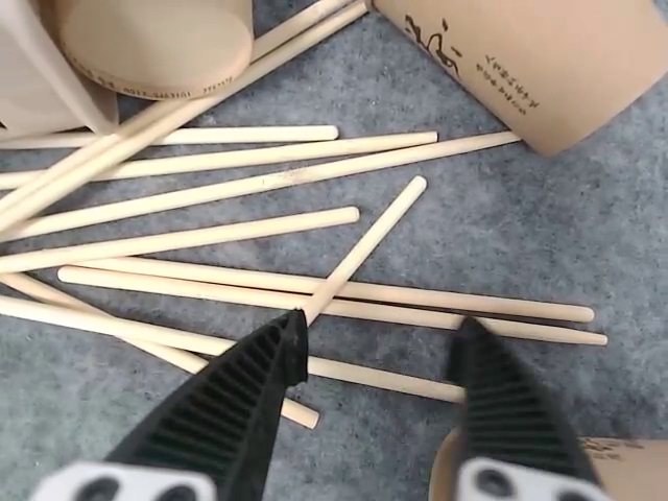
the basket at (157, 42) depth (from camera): 0.138 m
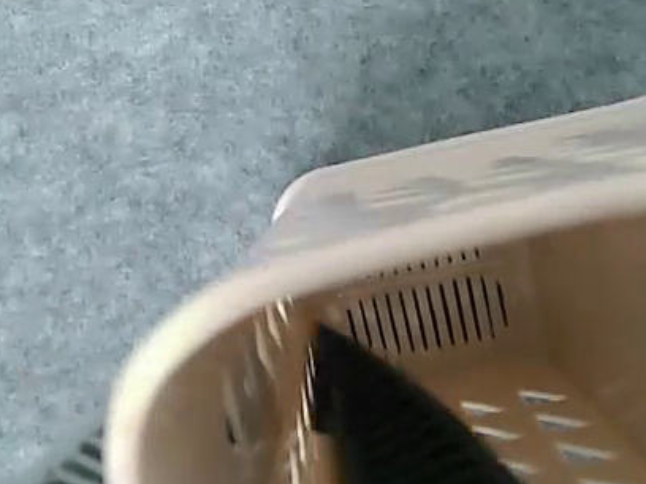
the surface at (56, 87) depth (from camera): 0.212 m
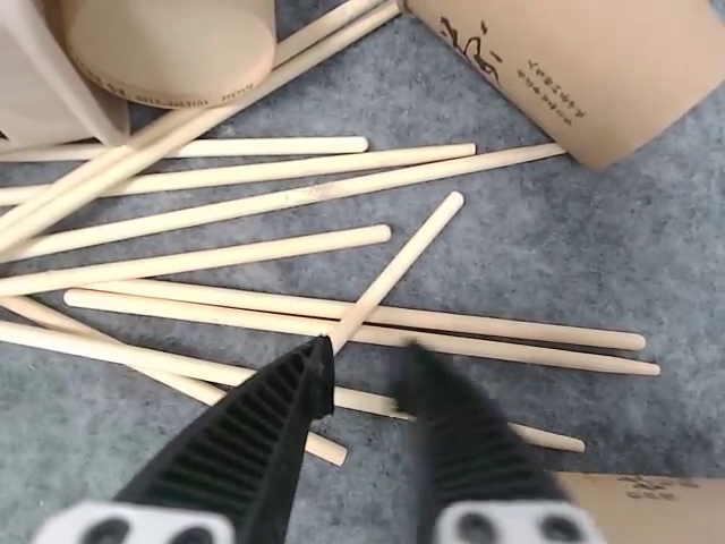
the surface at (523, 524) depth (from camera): 0.074 m
